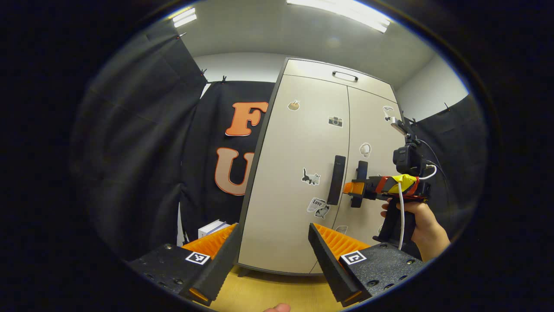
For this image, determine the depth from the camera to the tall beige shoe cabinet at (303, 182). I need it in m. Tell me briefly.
The depth is 0.364 metres.
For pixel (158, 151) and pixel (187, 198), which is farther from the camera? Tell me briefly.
Pixel (187, 198) is farther.
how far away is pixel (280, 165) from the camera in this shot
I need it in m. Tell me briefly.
I'd estimate 0.376 metres.
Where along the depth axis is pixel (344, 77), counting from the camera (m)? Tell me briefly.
About 0.427 metres from the camera.
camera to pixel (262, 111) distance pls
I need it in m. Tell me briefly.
Depth: 0.874 metres.
